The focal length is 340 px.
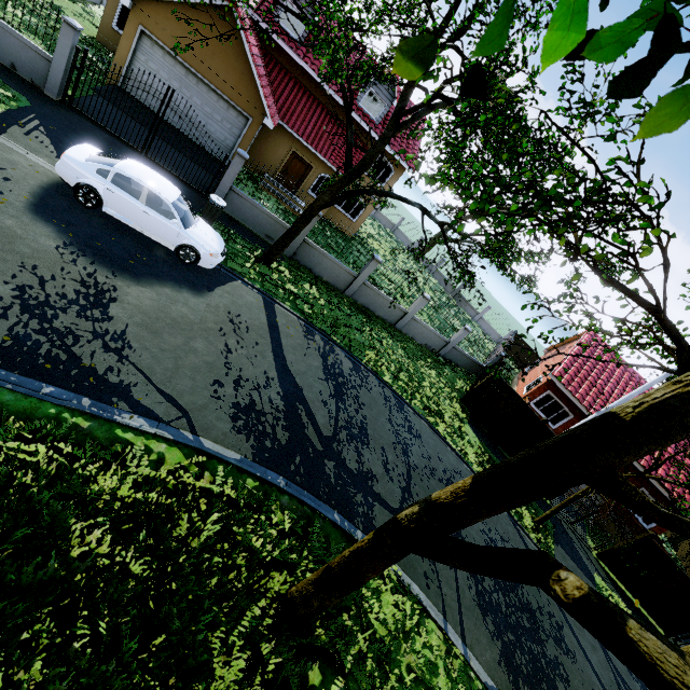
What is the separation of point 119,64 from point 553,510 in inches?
1026

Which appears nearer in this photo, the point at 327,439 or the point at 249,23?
the point at 327,439

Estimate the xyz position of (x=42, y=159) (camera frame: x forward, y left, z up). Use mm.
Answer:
(9594, 8410, 5172)

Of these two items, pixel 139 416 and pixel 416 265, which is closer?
pixel 139 416

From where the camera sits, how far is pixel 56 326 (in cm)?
658

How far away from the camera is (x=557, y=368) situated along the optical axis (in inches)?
813

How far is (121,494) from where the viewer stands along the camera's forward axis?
5305mm

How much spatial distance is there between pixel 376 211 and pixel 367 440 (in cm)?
3674

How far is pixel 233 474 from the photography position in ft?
22.8

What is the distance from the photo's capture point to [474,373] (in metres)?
22.8

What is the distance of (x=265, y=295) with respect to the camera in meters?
12.6

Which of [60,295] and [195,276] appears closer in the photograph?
[60,295]

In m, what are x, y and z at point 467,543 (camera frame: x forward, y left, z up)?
(3.36, -1.19, -1.94)

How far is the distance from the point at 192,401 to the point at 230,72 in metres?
15.5

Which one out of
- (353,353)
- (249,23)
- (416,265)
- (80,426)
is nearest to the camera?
(80,426)

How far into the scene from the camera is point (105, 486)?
5281mm

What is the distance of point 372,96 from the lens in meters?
21.3

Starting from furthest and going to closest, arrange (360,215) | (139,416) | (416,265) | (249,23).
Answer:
(416,265), (360,215), (249,23), (139,416)

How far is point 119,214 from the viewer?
960cm

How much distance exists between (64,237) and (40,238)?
523mm

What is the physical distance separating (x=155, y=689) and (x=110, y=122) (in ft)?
56.2

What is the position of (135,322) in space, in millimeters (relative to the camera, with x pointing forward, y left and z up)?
(7855, 4775, 503)

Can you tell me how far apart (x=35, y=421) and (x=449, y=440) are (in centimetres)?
1309
